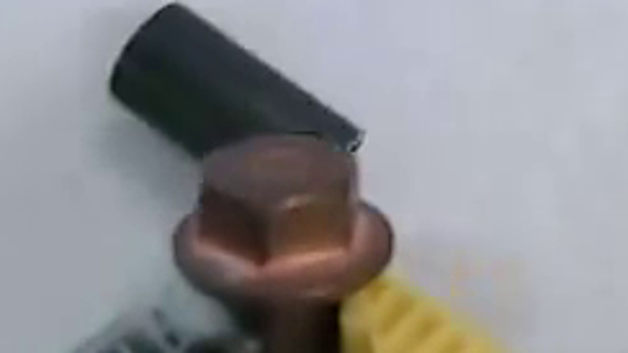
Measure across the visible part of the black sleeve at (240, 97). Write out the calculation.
Actual size: about 1.7 cm
Opposite edges: (198, 157), (265, 62)
Size in the image = sqrt((265 - 198)^2 + (157 - 62)^2) = 116 px
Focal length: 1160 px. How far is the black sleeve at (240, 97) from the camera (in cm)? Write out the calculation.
Depth = focal length * actual size / size in the image = 1160 * 1.7 / 116 = 17.0 cm
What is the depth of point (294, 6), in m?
0.19
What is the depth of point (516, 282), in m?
0.18
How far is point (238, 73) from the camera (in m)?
0.17
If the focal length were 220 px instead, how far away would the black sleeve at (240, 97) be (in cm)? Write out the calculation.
Depth = focal length * actual size / size in the image = 220 * 1.7 / 116 = 3.2 cm
